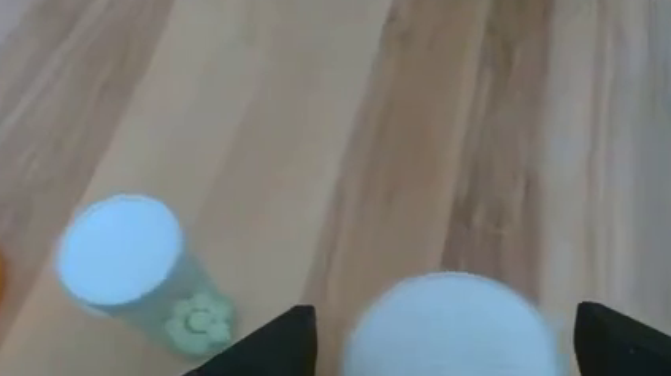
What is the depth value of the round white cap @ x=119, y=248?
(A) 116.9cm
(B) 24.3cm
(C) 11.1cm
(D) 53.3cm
(C)

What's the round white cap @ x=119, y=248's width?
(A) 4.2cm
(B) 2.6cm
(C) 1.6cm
(B)

